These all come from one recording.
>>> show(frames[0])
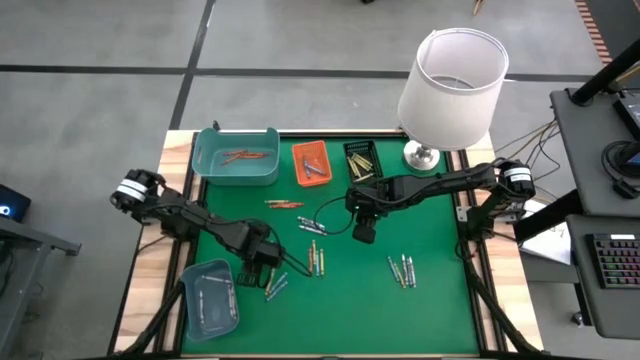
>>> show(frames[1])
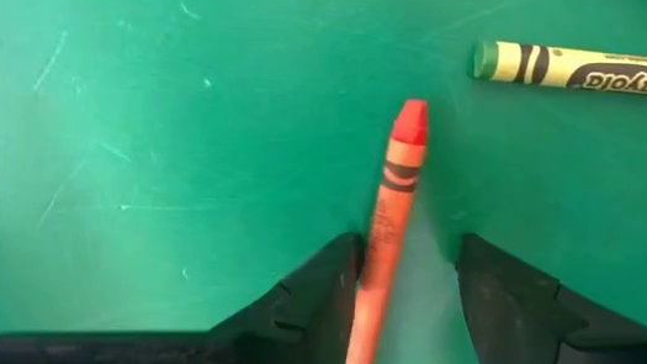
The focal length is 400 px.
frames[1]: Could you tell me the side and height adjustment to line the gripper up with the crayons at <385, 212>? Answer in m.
Needs 0.006 m to the left and 0.016 m up to point at the crayons at <385, 212>.
